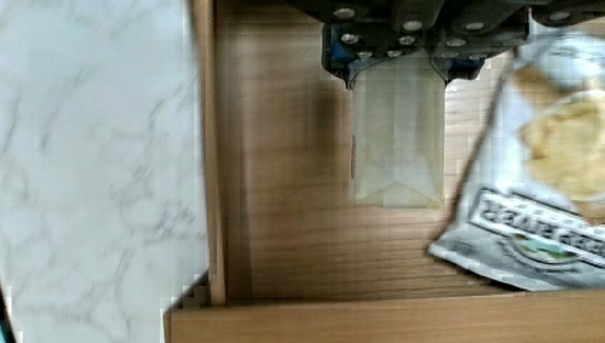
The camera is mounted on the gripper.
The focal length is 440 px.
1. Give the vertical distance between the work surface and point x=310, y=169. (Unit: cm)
3.1 centimetres
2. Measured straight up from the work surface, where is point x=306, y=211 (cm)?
3.0 centimetres
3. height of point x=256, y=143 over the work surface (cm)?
3.1 centimetres
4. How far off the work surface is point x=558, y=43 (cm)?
6.9 centimetres
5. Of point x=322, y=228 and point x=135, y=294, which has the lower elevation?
point x=135, y=294
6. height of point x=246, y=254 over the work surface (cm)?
3.5 centimetres
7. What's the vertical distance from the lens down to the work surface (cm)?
36.3 centimetres
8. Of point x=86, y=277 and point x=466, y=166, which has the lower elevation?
point x=86, y=277
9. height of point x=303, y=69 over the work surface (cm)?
3.2 centimetres
